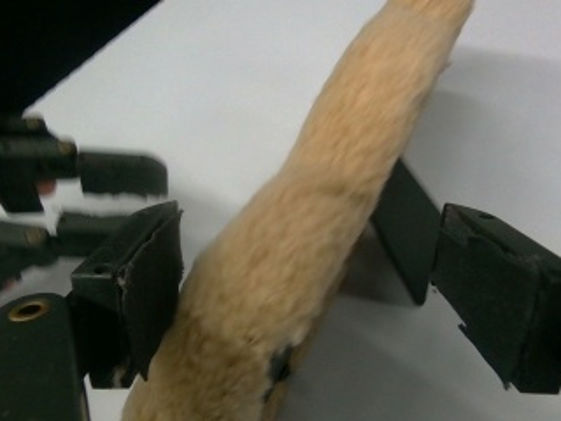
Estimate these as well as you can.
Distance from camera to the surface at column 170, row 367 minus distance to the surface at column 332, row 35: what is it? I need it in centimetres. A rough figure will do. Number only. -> -26
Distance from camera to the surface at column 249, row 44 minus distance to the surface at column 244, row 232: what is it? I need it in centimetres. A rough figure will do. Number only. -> 28
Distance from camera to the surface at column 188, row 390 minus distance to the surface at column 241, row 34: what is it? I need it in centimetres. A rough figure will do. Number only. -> -30
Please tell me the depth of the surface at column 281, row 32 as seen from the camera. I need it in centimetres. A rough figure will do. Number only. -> 38
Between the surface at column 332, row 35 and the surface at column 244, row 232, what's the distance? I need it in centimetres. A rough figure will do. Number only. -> 30
